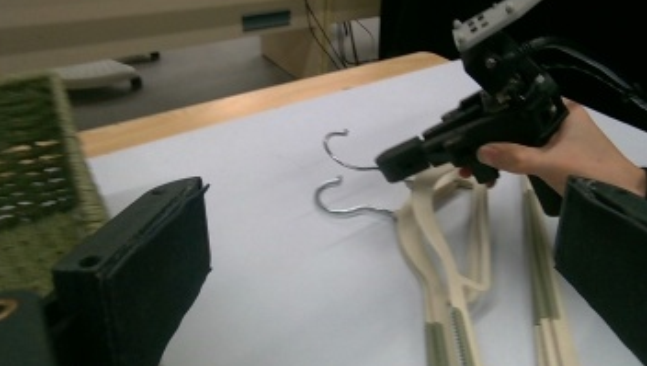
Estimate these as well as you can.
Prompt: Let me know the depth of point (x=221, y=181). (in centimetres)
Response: I'd estimate 39.6 cm.

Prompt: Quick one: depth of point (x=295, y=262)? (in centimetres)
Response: About 32.1 cm from the camera.

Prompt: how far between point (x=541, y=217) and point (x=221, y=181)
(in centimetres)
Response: ~30.8 cm

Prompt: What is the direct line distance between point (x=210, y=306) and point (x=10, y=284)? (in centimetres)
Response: It's about 13.9 cm.

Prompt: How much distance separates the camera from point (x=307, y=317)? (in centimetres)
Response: Point (x=307, y=317) sits about 28.2 cm away.

